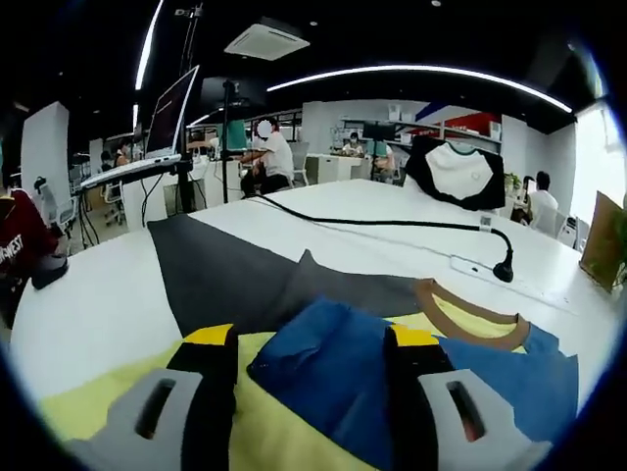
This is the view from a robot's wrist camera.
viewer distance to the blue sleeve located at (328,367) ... 10.6 centimetres.
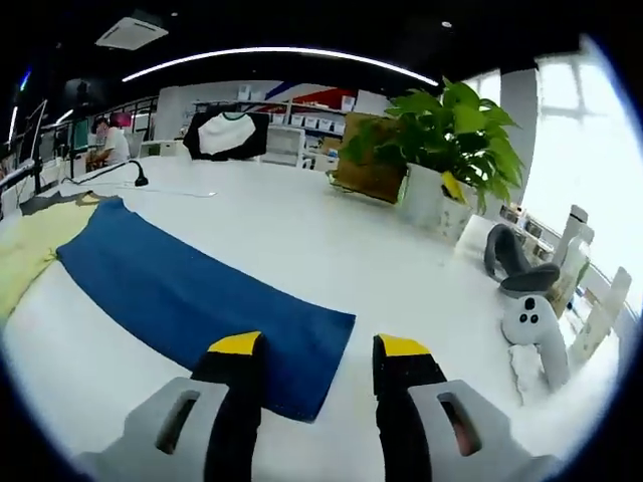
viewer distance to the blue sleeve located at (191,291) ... 13.9 centimetres.
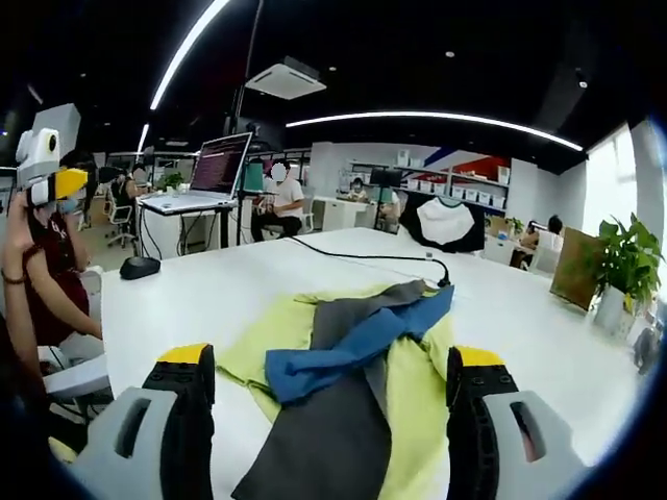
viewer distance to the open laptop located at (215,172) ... 70.2 centimetres.
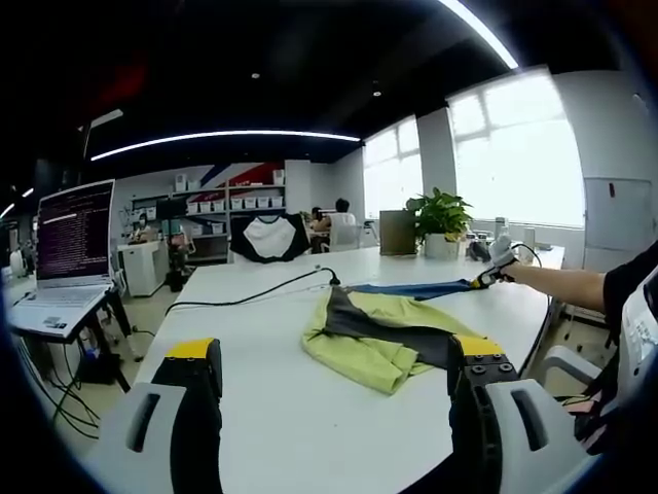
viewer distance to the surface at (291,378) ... 27.1 centimetres.
